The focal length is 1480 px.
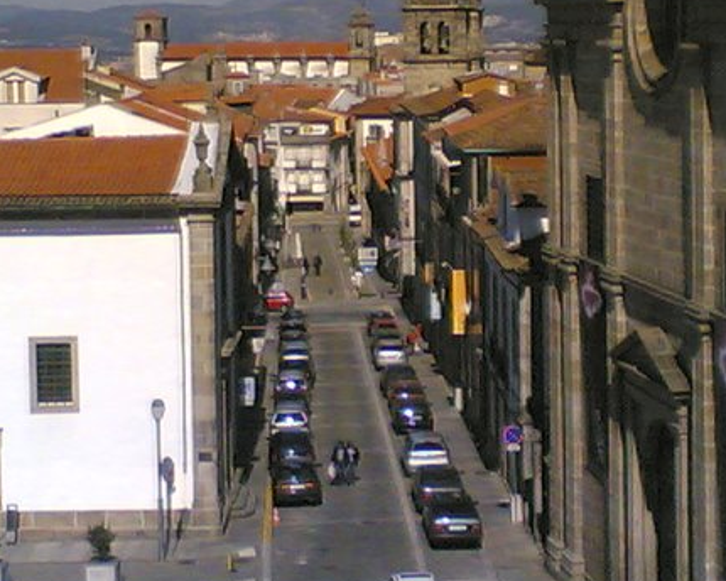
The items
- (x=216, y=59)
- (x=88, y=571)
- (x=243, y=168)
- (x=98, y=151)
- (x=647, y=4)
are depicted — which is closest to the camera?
(x=647, y=4)

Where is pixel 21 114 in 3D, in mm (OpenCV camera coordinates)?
(-17200, -8875, 74281)

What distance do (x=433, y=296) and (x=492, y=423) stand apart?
56.0 ft

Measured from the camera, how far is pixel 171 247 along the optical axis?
37465 millimetres

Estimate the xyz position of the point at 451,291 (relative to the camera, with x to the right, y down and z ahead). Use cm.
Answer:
(298, 1, 5009)

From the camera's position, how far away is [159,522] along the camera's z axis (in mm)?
37566

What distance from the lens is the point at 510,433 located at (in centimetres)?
3734

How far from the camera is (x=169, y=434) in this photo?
37936 mm

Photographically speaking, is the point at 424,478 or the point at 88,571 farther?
the point at 424,478

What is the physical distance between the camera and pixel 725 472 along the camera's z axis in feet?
82.4

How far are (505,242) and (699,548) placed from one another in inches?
696

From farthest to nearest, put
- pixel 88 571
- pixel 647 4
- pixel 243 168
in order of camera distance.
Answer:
pixel 243 168, pixel 88 571, pixel 647 4

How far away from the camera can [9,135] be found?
5350 cm

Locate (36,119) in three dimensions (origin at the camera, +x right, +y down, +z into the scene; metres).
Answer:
(-16.31, -8.56, 73.73)

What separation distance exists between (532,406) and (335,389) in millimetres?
19711

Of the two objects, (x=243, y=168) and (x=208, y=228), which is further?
(x=243, y=168)

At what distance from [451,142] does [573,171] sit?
63.9 feet

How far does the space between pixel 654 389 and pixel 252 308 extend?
112ft

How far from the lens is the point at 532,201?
4046cm

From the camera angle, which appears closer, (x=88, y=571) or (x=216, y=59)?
(x=88, y=571)

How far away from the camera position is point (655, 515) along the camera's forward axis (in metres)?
29.6

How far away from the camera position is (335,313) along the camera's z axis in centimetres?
7804

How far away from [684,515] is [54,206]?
17662 millimetres
